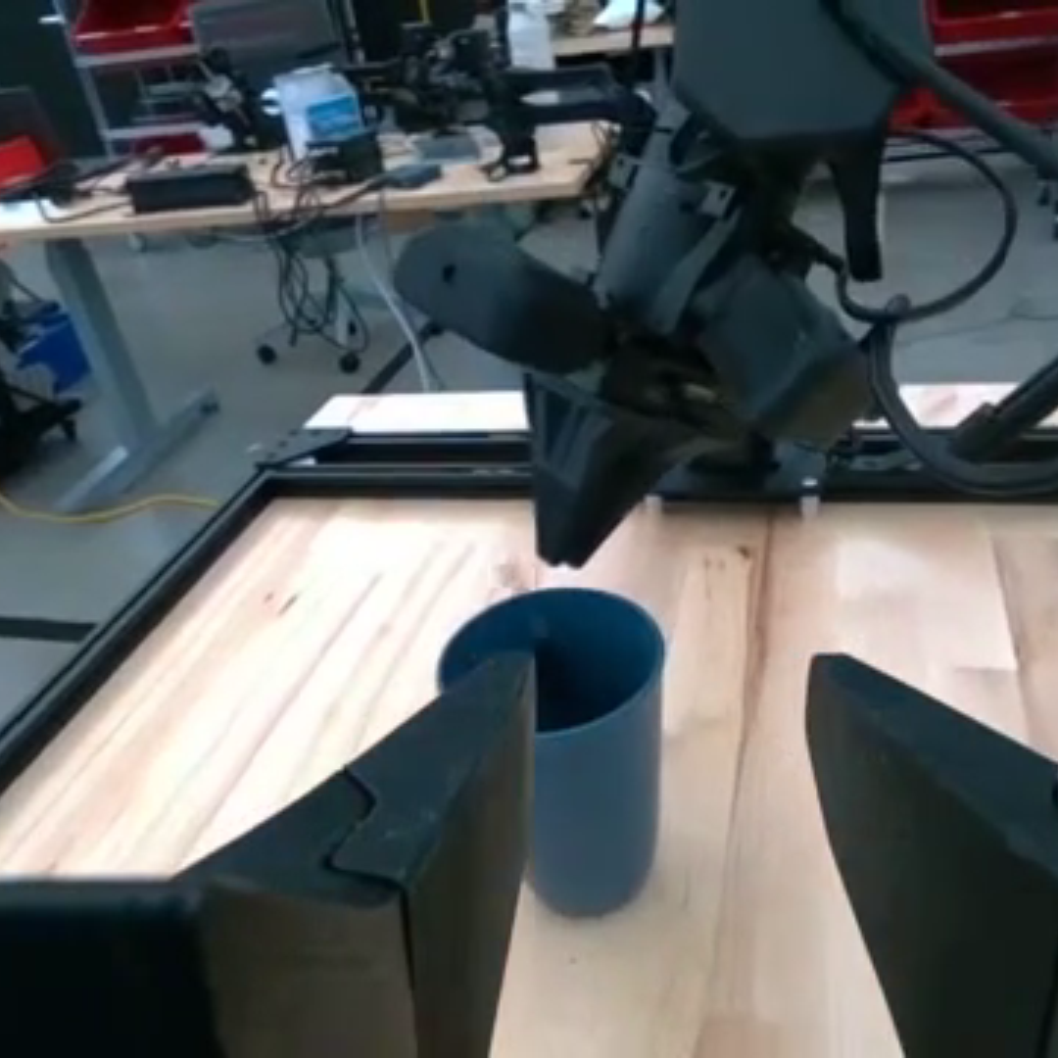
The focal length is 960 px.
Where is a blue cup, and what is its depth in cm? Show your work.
Location: (586, 630)
Opposite edges: (522, 596), (649, 874)
Span in the image = sqrt((649 - 522)**2 + (874 - 596)**2) = 306 px
Actual span ~ 13.0 cm
Depth = focal length * actual span / span in the image = 960 * 13.0 / 306 = 40.8 cm
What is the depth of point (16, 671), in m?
2.170
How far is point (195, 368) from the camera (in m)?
3.705
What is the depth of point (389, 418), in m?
0.865
